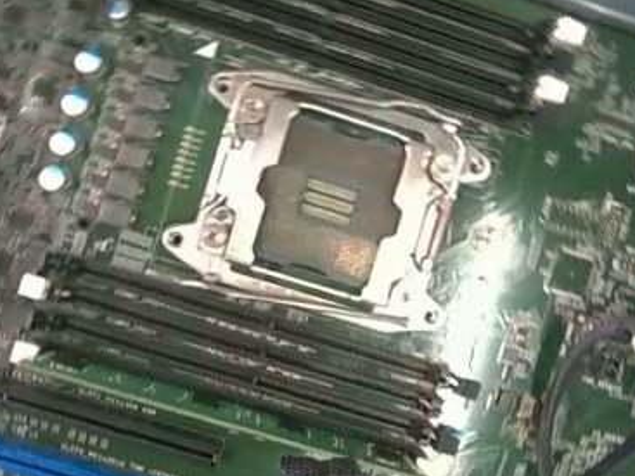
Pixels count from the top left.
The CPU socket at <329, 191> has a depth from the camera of 240 millimetres.
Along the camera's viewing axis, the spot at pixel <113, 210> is 229 millimetres out.
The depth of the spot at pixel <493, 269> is 247 millimetres.
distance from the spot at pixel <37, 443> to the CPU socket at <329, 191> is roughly 136 millimetres
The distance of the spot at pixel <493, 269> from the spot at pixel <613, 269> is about 45 millimetres.
